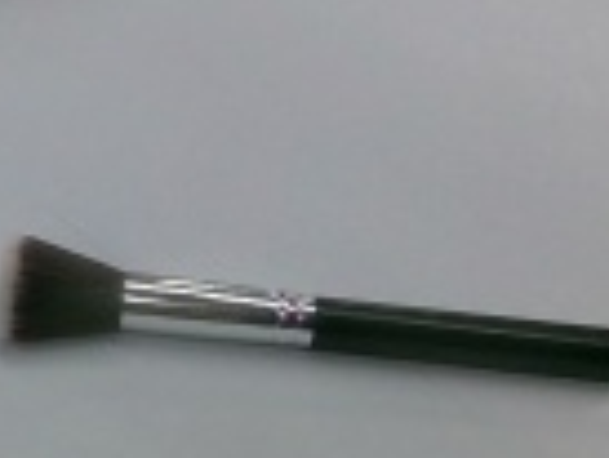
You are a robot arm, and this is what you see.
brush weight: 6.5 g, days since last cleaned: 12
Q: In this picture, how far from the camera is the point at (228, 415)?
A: roughly 22.4 cm
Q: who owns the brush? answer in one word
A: unknown
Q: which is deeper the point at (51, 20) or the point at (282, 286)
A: the point at (51, 20)
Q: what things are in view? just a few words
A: a brush on a grey surface
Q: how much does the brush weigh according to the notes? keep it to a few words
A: 6.5 g
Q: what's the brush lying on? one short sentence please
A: the brush is lying on a plain grey surface.
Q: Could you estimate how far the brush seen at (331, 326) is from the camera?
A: roughly 24.1 cm
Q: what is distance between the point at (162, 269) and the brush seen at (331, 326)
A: roughly 4.8 cm
